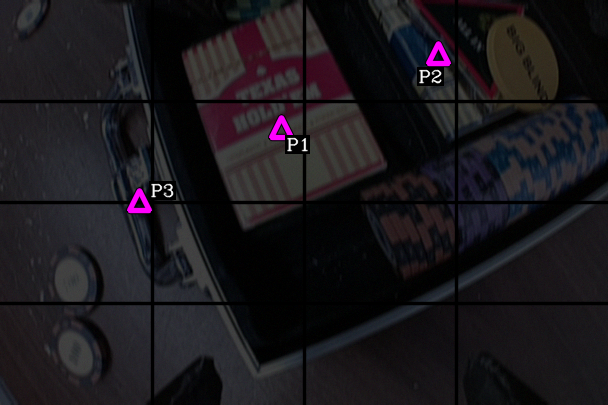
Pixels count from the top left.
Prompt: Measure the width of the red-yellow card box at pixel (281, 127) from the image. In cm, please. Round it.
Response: about 6 cm

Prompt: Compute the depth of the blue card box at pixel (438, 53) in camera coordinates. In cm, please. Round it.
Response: about 15 cm

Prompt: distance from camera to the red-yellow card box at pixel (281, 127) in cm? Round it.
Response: about 15 cm

